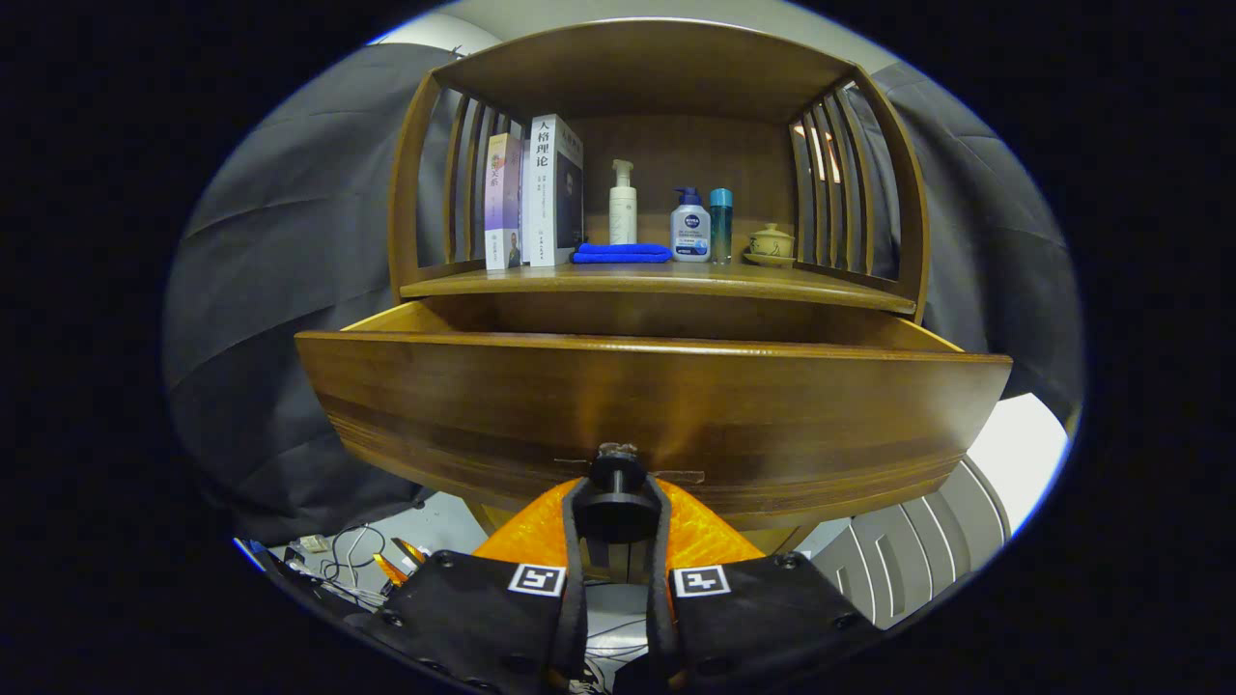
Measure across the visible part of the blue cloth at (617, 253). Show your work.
True size ≈ 13.0 cm
Opposite edges: (575, 253), (670, 253)
Apparent size = 670 − 575 = 95 px
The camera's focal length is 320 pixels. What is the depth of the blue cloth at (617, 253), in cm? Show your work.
Distance = focal length × true size / apparent size = 320 × 13.0 / 95 = 43.8 cm
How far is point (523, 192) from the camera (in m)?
0.377
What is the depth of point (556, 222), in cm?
37.9
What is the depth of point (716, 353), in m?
0.125
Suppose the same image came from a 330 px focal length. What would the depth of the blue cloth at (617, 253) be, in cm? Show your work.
Distance = focal length × true size / apparent size = 330 × 13.0 / 95 = 45.2 cm
